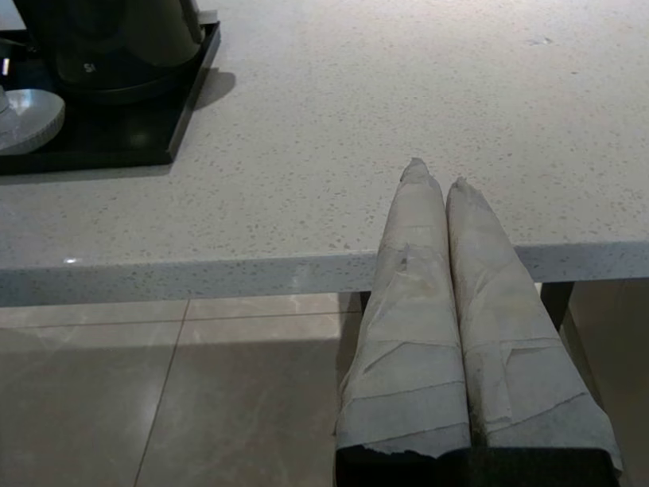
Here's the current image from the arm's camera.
- Distance of the counter at pixel x=525, y=103 relative to the spot at x=204, y=389? Measure in cm.
- 101.4 cm
- What's the z-distance of the tray at pixel x=127, y=134 from the camera? Measure in cm.
- 44.1 cm
- State how much farther from the camera the spot at x=204, y=389 is than the spot at x=207, y=266. Measure in cm.
- 87.0 cm
